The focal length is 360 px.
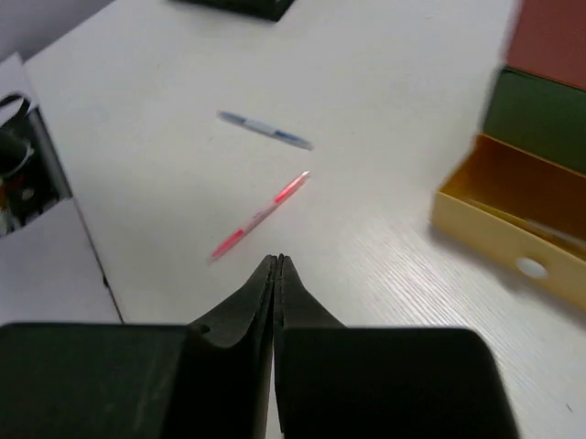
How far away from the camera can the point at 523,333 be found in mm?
303

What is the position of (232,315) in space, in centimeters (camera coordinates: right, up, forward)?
(-1.5, -2.2, 8.6)

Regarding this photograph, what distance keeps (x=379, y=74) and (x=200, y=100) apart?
251 millimetres

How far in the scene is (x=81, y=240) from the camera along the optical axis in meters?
0.462

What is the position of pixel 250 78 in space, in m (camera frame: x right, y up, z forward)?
(-0.061, 0.210, 0.510)

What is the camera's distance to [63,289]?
1.436 feet

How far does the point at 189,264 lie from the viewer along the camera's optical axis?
411 millimetres

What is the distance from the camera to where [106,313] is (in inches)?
16.07

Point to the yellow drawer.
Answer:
[540,230]

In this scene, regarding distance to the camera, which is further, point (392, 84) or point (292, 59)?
point (292, 59)

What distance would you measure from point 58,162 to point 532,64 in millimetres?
598

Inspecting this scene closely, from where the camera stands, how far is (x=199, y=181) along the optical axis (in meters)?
0.457

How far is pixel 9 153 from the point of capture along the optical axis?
1.666 feet

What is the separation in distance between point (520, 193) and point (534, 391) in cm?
17.8

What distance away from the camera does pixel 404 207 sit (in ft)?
1.230

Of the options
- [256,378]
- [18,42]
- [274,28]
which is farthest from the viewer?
[18,42]

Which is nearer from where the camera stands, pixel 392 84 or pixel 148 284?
pixel 148 284

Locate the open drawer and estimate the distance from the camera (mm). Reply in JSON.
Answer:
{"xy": [499, 233], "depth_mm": 289}

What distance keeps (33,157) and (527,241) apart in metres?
0.649
